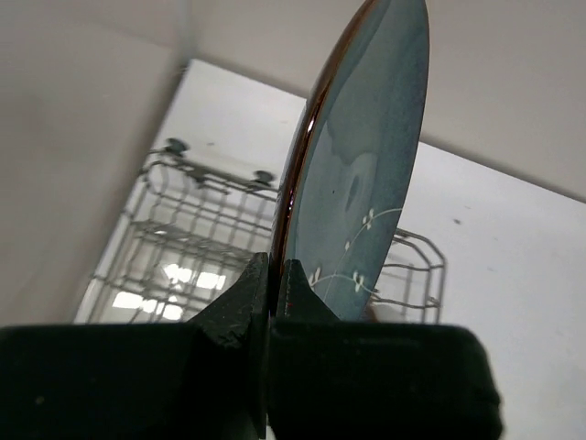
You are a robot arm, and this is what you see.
Looking at the spot at pixel [528, 408] and the spot at pixel [71, 235], what sits nearer the lens is the spot at pixel [71, 235].
The depth at the spot at pixel [533, 315] is 67 centimeters.
The camera is separated from the spot at pixel [467, 36] by 49 centimeters.
